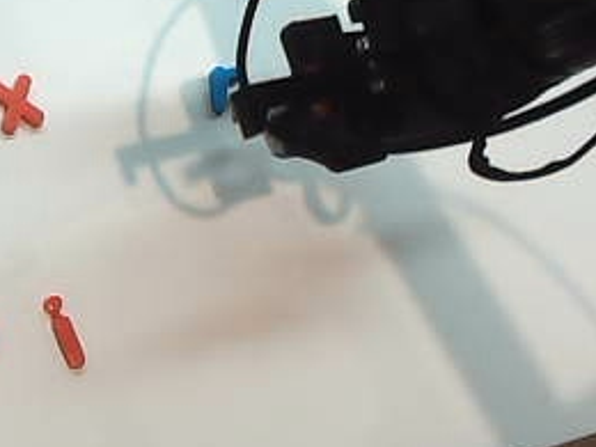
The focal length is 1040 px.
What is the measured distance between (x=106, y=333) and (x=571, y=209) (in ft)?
0.920

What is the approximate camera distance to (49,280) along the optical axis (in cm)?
44.3

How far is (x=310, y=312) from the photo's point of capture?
50.0 centimetres

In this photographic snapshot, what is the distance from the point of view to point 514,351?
21.62 inches

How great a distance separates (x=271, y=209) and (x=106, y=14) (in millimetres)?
123

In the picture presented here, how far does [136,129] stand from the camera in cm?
48.1

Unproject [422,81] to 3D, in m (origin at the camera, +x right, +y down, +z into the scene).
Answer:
(0.044, -0.050, 0.371)

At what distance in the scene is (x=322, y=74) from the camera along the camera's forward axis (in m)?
0.374

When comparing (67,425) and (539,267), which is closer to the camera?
(67,425)

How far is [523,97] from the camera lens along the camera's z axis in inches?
14.19

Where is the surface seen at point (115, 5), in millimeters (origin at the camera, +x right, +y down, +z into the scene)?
(-87, -105, 492)

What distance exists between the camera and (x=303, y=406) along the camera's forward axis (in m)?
0.485

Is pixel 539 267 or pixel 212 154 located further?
pixel 539 267

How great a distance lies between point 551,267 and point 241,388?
0.197 meters

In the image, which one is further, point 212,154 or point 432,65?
point 212,154

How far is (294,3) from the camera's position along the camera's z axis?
541 mm

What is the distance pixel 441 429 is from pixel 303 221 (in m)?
0.121
